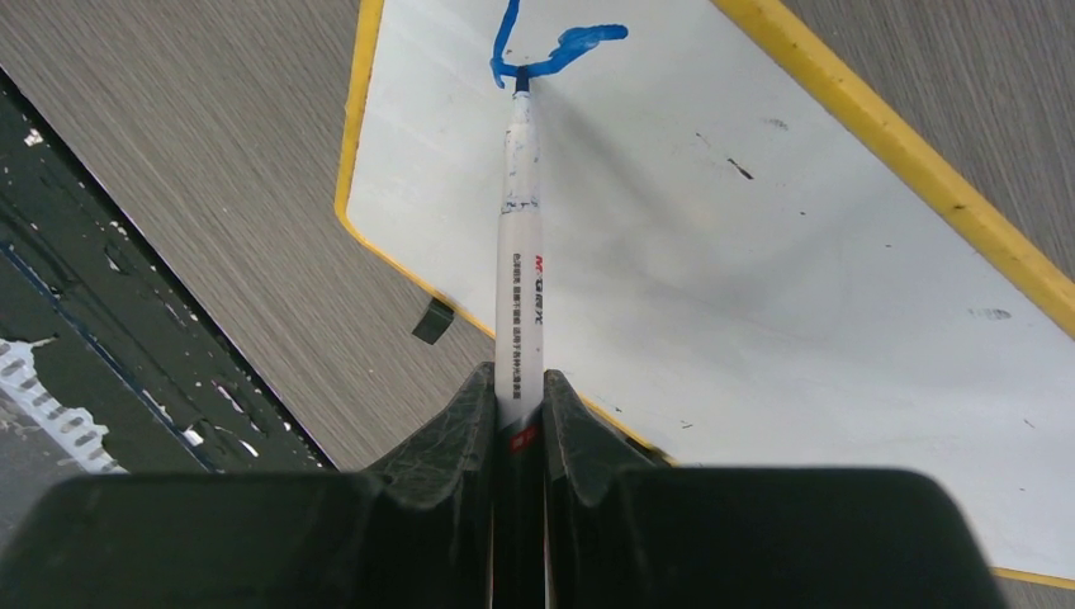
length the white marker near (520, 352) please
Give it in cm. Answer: Roughly 8.4 centimetres.
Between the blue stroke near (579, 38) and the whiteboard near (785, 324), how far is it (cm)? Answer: Close to 9.7 centimetres.
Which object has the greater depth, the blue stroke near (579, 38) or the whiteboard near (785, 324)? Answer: Looks like the whiteboard.
